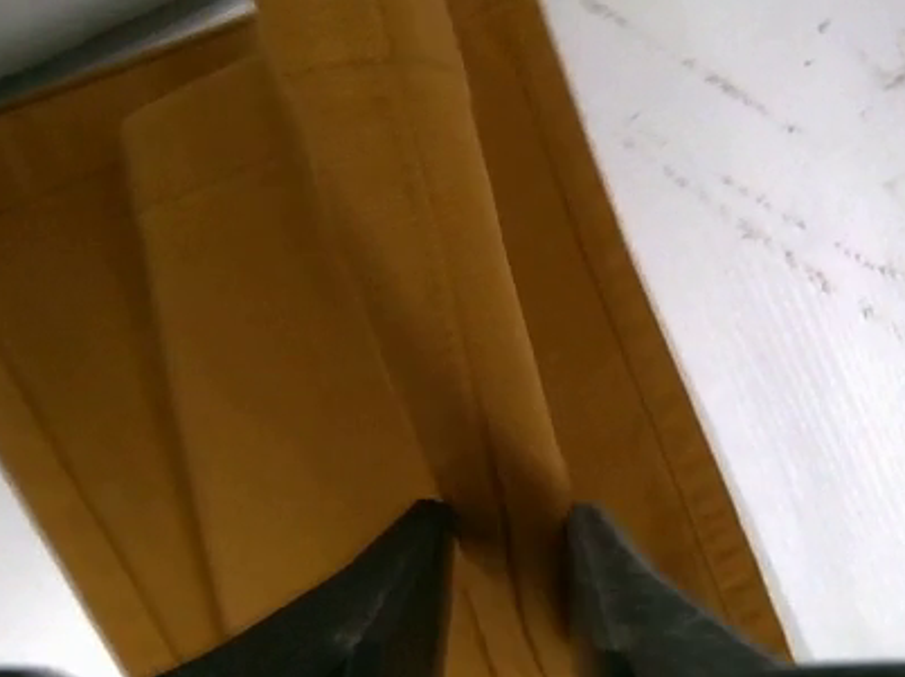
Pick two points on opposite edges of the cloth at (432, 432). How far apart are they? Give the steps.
True span: about 18.1 cm
Endpoints: (100, 622), (649, 310)
Apparent span = sqrt((649 - 100)^2 + (622 - 310)^2) = 631 px
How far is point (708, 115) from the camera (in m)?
0.263
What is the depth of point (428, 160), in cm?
13.1
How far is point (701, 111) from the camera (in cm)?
26.2
